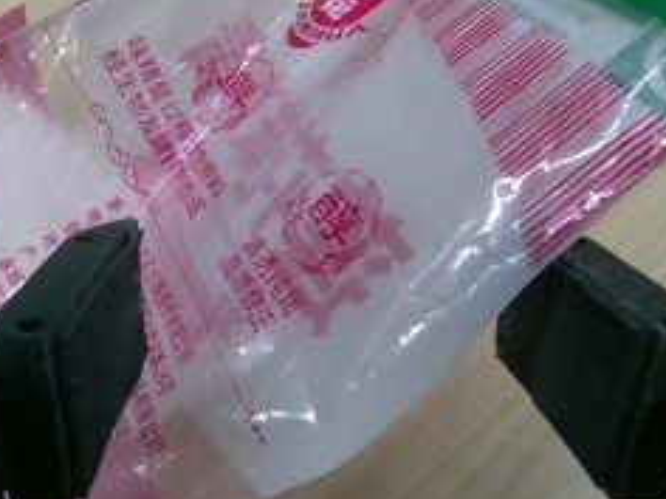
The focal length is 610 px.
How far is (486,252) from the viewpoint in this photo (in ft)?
0.262

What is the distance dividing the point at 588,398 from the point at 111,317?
2.58 inches

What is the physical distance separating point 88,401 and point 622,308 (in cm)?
6.7

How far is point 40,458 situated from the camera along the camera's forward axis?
0.225ft

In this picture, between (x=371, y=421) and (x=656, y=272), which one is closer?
(x=371, y=421)

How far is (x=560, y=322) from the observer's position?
3.51 inches

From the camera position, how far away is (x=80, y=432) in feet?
0.233

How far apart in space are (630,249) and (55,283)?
145 millimetres

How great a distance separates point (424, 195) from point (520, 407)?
7.1cm

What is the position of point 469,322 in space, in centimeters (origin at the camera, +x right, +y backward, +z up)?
(1.7, -8.0, -0.9)

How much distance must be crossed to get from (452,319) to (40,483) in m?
0.055

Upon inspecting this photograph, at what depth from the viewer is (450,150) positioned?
0.098 metres

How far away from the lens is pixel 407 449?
0.451ft

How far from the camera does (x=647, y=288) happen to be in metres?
0.082

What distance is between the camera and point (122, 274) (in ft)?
0.286

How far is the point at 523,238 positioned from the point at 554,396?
0.027 meters

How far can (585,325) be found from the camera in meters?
0.084

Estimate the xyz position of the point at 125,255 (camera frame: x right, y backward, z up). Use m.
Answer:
(-0.031, -0.088, -0.001)

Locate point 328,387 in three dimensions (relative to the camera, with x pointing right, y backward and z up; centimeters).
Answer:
(-0.1, -9.3, -2.1)
